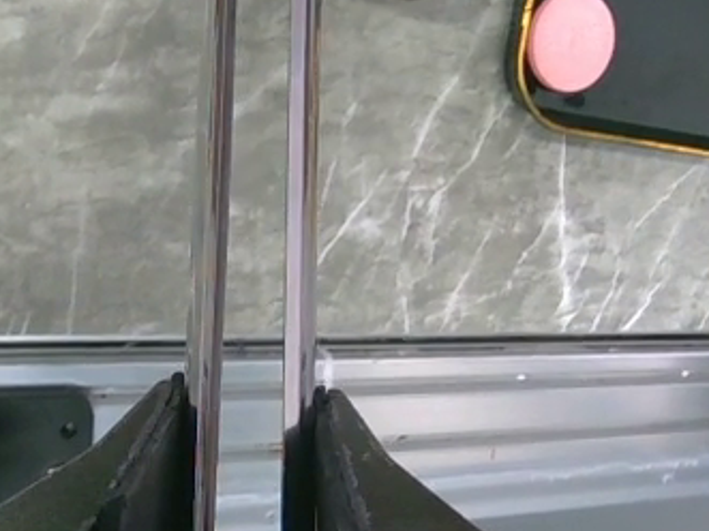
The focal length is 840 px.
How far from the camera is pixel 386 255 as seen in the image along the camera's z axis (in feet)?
1.256

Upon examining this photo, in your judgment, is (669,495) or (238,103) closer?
(238,103)

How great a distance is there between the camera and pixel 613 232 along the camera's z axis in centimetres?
43.5

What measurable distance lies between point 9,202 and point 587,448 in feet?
1.052

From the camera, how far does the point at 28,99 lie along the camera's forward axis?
30.5 centimetres

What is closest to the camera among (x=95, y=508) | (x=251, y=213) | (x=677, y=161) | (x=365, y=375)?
(x=95, y=508)

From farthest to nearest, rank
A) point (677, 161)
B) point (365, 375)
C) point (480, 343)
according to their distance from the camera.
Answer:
point (677, 161) → point (480, 343) → point (365, 375)

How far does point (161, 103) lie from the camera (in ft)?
1.069

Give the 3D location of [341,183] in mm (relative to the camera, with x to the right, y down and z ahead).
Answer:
(-6, -35, 366)

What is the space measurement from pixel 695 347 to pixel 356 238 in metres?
0.221

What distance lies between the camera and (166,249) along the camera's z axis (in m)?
0.339

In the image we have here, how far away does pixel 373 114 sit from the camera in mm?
365

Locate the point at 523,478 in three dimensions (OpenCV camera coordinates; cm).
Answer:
(8.8, 11.2, 44.4)

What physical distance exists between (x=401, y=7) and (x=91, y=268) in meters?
0.169

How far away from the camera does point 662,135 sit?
0.430m

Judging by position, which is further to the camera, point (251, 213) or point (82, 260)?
point (251, 213)

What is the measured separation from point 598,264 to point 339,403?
0.330m

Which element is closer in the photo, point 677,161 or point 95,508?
point 95,508

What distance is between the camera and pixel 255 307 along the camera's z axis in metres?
0.361

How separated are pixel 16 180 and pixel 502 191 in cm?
21.7

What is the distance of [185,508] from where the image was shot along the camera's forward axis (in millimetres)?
128

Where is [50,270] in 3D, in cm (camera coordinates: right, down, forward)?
(-12.0, 0.2, 32.1)

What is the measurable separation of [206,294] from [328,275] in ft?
0.789
